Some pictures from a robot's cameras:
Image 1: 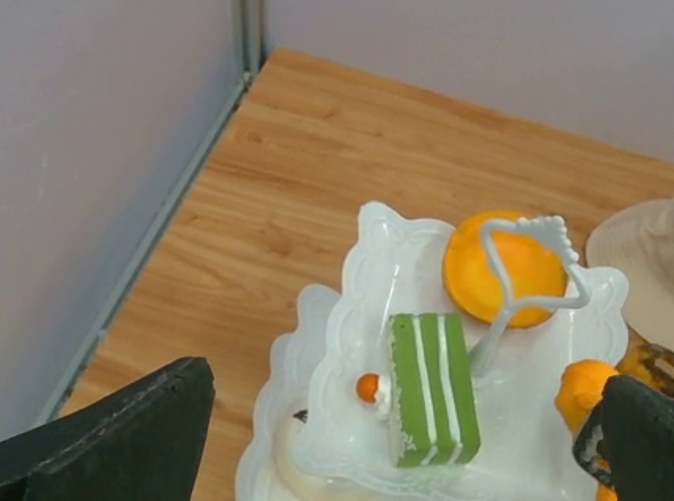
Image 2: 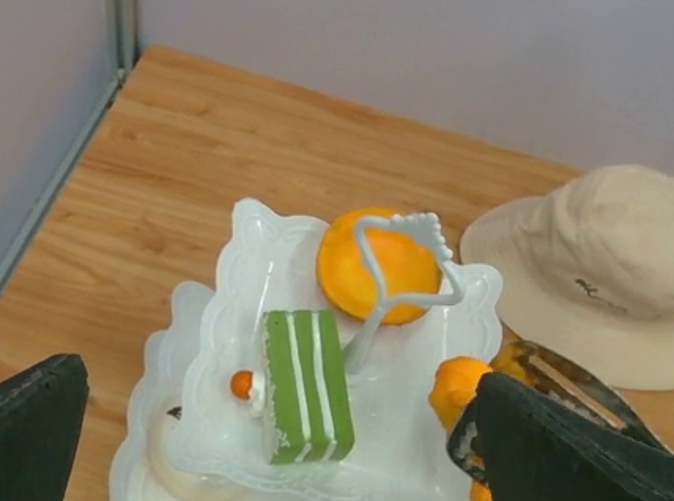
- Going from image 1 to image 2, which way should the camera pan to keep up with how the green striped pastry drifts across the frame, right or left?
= left
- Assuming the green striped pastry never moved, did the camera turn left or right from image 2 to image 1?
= left
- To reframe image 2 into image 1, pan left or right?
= left
